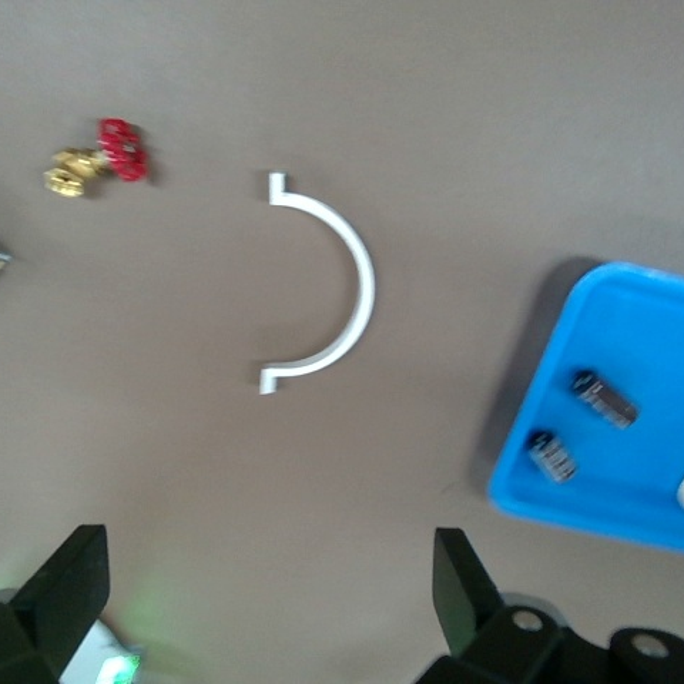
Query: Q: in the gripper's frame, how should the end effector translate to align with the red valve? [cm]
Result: left: 13.3 cm, up: 19.5 cm
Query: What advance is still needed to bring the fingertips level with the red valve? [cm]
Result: 28.1 cm
